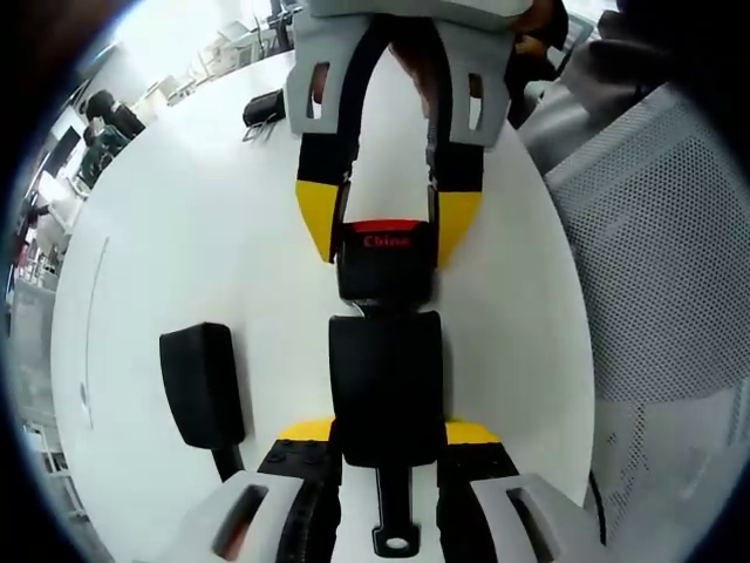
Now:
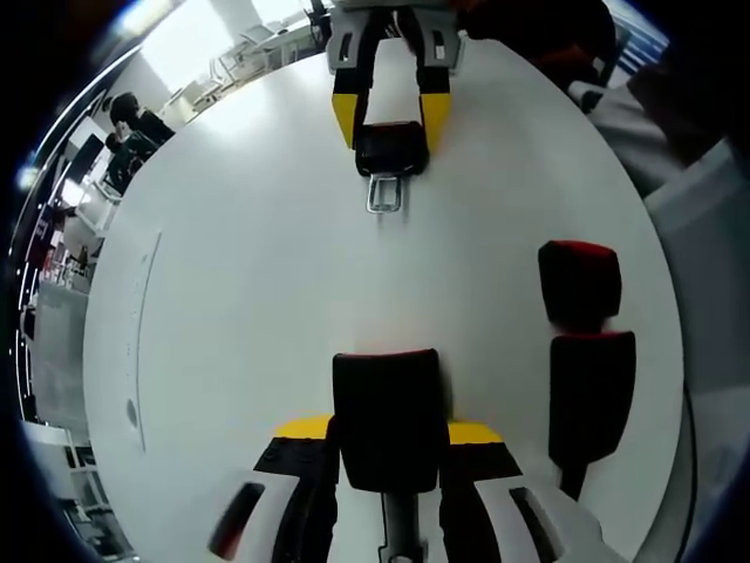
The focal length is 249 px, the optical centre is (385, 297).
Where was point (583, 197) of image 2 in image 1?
hidden
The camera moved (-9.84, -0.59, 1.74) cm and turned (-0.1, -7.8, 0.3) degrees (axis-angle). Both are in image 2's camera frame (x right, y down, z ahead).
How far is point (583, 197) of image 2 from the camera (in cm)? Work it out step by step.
In image 1: hidden, so can't triangulate
Depth by eye ≈ 13.7 cm
